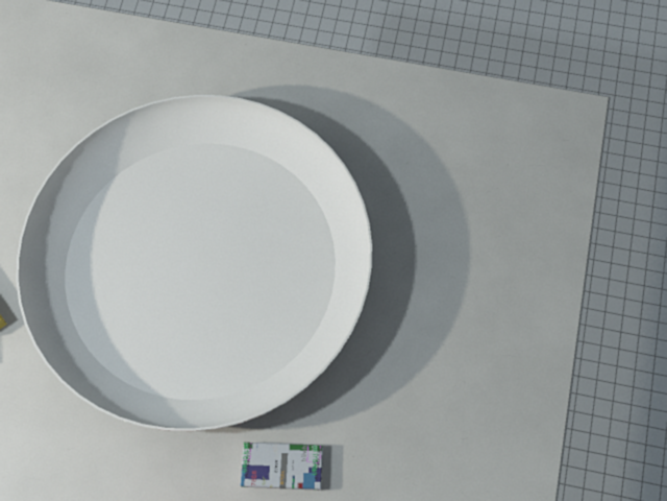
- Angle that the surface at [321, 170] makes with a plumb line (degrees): 50
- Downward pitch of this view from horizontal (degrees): 70
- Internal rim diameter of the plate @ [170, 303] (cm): 26.3
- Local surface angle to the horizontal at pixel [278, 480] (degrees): 1
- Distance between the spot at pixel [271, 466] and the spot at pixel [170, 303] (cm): 14.7
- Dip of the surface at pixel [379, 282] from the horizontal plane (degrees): 0
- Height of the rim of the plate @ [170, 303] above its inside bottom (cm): 3.0
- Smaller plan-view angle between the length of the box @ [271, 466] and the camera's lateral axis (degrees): 2
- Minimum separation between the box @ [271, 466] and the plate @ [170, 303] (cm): 2.0
